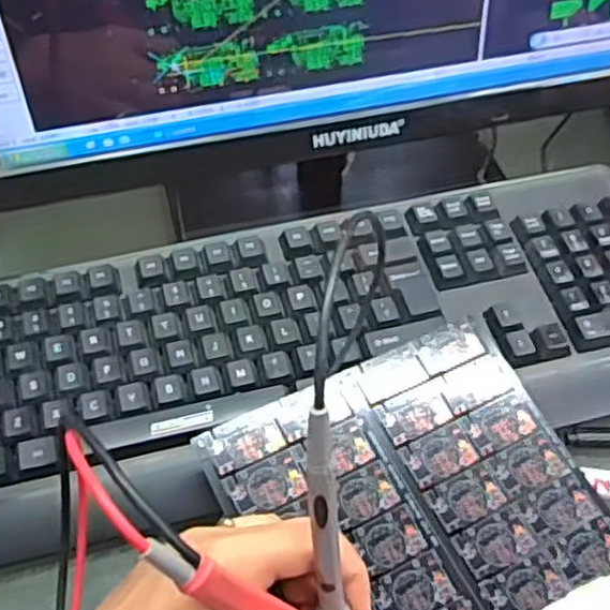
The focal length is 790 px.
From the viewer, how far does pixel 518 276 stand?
1.514ft

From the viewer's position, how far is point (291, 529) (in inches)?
11.85

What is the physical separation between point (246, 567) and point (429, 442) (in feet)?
0.466

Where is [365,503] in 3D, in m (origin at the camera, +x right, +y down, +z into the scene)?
(0.028, 0.095, 0.373)

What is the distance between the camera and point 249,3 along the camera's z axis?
1.372 ft

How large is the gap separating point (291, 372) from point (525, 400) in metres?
0.123

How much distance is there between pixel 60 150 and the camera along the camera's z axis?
0.443m

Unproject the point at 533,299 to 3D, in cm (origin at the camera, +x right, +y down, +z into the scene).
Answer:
(12.9, -0.2, 45.1)

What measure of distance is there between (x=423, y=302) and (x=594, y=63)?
0.195 meters

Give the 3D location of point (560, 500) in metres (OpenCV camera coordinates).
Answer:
(0.125, 0.096, 0.388)

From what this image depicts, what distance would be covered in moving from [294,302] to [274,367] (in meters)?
0.042

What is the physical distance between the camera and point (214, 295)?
441 millimetres

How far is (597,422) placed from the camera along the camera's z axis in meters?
0.436

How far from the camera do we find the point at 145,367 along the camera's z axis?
413 millimetres

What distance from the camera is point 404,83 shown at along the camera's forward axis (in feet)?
1.554

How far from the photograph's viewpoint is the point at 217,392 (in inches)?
16.06
